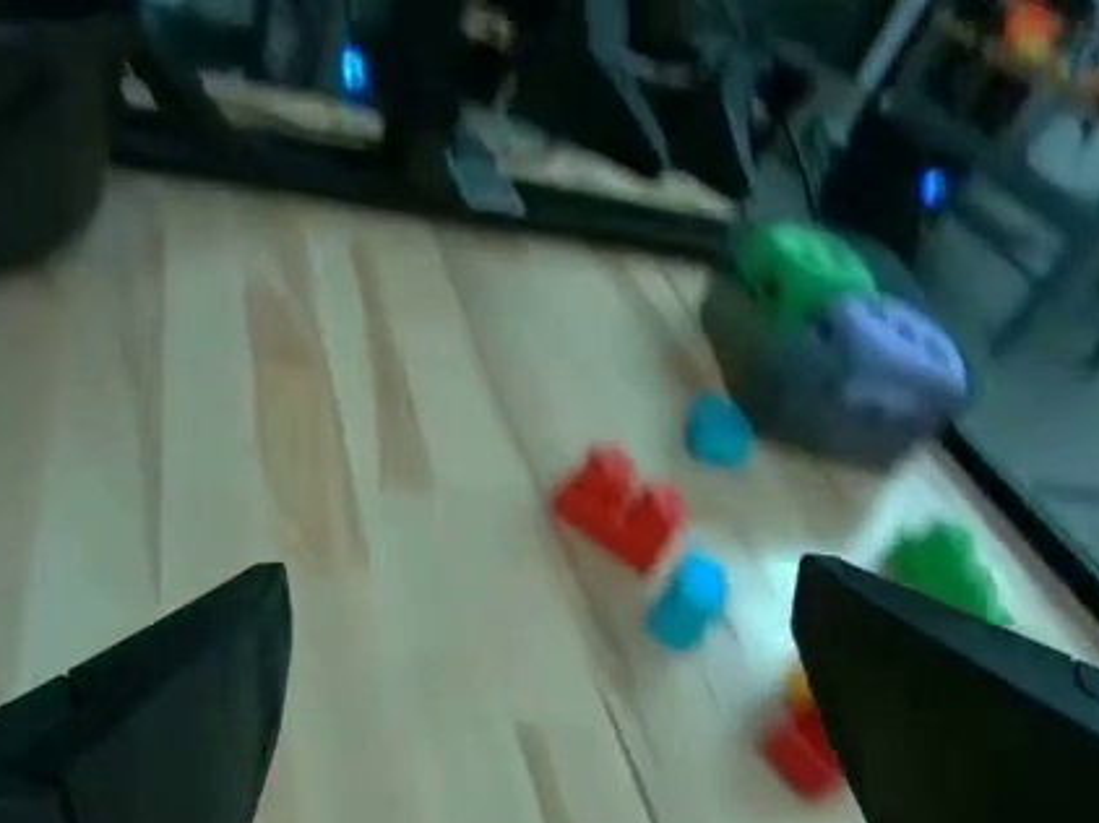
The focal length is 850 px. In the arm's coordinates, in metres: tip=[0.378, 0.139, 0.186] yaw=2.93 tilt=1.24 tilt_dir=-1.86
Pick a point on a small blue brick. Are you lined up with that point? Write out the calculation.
Small blue brick: pixel (686, 610)
Spot straight below the gripper: below the picture
Error right in the picture: about 0.129 m
Error up in the picture: about 0.176 m
Picture right, in the arm's axes = (cos(yaw), sin(yaw)) = (cos(2.93), sin(2.93)) = (-0.978, 0.210)
Picture up, in the arm's axes = (-sin(yaw), cos(yaw)) = (-0.210, -0.978)
Move = error right * picture right + error up * picture up = 0.129 * (-0.978, 0.210) + 0.176 * (-0.210, -0.978) = (-0.163, -0.145) m
Goal = tip + move = (0.378, 0.139) + (-0.163, -0.145) = (0.215, -0.006) m
Distance to move = sqrt((-0.163)^2 + (-0.145)^2) = 0.218 m
Lined up (within 0.02 m)? 0.218 >= 0.02, so no
